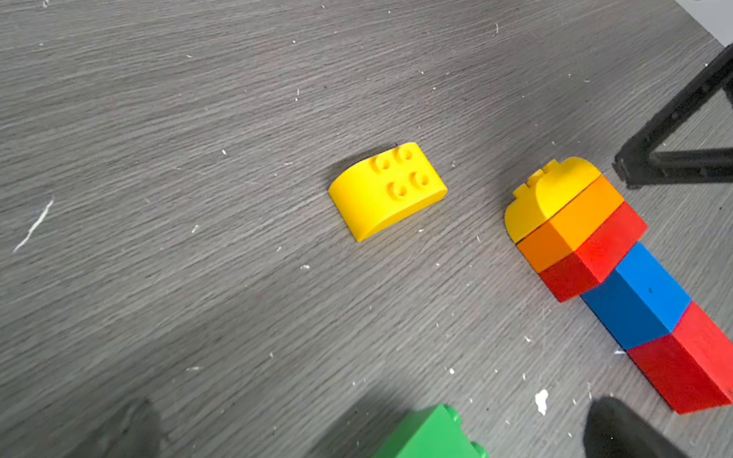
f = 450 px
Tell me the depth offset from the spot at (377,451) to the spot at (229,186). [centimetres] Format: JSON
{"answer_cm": 3.1}
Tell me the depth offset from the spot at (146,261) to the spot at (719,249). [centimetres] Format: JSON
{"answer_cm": 14.6}
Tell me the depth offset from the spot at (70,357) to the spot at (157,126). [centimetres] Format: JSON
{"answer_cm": 5.1}
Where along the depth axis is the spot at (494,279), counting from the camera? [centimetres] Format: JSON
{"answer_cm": 25.4}
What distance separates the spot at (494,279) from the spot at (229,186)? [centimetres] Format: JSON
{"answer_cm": 15.1}
